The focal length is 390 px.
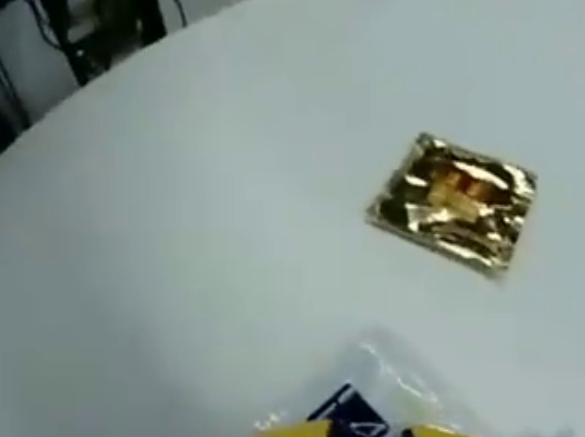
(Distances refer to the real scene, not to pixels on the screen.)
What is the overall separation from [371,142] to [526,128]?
9.2cm

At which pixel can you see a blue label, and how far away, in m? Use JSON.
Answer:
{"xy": [368, 413], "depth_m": 0.119}

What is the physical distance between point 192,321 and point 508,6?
1.209ft

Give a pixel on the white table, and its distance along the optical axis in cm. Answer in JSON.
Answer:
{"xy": [174, 229], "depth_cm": 18.1}

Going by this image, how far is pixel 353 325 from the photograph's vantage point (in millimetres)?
140

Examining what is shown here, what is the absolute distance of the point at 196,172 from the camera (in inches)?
7.89

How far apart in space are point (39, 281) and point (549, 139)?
29.0 centimetres

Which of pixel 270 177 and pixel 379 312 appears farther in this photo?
pixel 270 177

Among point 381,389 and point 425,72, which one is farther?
point 425,72

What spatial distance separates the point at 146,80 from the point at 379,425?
273 millimetres

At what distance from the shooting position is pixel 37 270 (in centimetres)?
18.3

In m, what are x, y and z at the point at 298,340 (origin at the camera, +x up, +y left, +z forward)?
(-0.045, -0.001, 0.140)

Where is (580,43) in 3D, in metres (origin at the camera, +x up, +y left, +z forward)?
(0.162, -0.239, 0.246)

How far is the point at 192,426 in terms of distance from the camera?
0.126 meters

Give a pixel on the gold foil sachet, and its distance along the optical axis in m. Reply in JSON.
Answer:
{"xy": [453, 200], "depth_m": 0.164}

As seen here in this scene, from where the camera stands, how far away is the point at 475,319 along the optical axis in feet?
0.433

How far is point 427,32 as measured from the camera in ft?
0.854

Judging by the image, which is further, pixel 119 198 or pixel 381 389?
pixel 119 198

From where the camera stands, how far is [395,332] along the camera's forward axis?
13.5 centimetres

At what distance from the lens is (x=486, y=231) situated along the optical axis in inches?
5.97
